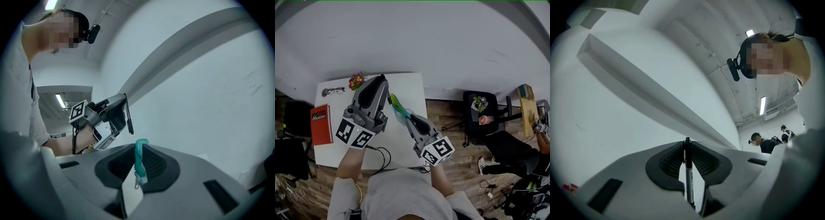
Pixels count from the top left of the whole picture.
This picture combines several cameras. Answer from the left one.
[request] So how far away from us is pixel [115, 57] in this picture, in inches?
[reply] About 29.8 inches from the camera.
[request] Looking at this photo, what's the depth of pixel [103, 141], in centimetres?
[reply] Pixel [103, 141] sits about 14.3 centimetres away.
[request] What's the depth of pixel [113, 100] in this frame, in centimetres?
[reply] Its depth is about 19.3 centimetres.
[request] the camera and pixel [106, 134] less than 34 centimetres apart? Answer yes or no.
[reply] yes
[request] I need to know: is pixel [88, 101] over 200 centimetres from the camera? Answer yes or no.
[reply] yes
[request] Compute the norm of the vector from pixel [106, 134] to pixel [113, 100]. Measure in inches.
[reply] About 4.0 inches.
